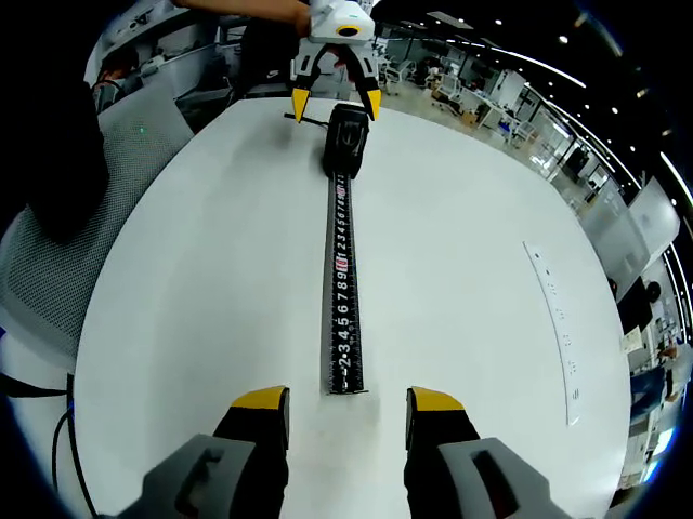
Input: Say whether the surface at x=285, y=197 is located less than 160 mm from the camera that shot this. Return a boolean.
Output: False
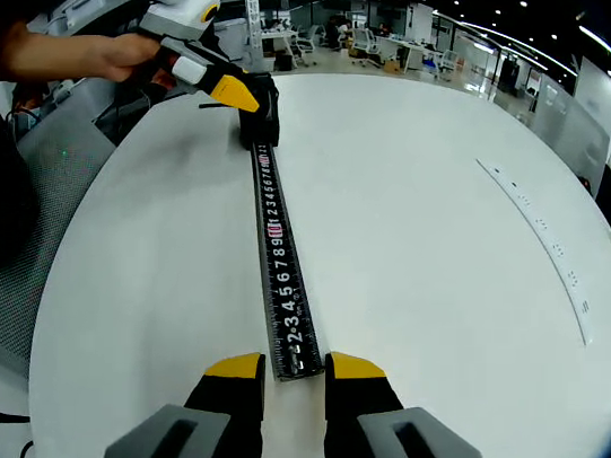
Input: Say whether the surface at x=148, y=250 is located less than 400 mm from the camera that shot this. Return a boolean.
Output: True
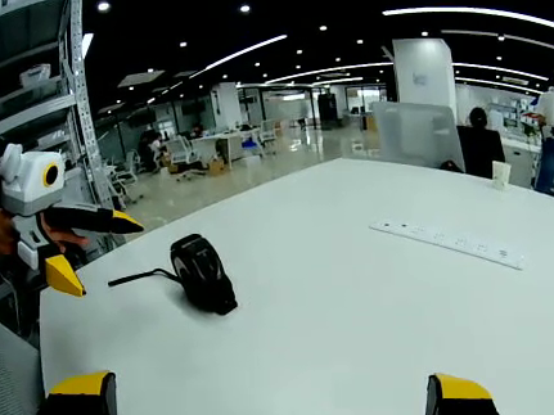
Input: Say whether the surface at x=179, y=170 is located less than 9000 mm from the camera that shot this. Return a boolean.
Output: True
